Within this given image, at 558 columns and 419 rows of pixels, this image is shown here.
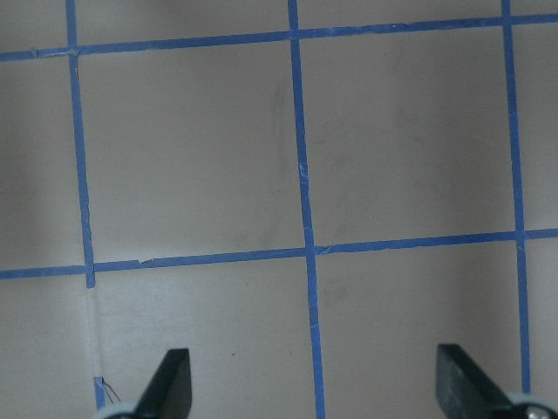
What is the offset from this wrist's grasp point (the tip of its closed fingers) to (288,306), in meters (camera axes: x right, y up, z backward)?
(-0.004, -0.052, -0.296)

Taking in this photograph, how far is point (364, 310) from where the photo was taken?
1.499 feet

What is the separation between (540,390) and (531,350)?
0.049 meters

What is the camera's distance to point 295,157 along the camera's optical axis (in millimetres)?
450

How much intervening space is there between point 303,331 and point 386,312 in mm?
96

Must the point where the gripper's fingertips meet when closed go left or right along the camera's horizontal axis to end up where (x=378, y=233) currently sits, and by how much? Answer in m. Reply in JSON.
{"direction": "right", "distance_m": 0.098}

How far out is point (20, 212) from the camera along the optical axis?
17.64 inches

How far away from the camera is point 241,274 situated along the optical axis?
1.488 ft

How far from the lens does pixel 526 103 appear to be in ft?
1.480

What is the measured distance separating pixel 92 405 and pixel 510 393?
47.6 centimetres

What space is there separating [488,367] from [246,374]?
0.276 m

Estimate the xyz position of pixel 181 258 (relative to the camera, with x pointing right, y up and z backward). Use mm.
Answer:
(-110, -55, -452)

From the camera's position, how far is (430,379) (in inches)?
18.14

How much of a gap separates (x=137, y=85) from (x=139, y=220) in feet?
0.485

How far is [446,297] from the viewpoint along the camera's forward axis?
1.502 ft

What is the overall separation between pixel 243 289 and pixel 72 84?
294 mm

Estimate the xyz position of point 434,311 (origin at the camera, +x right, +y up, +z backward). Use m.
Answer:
(0.174, -0.115, -0.458)

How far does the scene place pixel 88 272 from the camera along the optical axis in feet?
1.480

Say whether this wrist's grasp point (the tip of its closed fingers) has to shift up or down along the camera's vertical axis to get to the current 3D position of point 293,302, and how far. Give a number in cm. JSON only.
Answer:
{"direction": "down", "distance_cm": 4.7}

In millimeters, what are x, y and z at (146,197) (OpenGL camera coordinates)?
(-148, 13, -449)

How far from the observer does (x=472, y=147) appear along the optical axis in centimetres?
45.2

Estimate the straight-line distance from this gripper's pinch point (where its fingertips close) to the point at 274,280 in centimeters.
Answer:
29.6
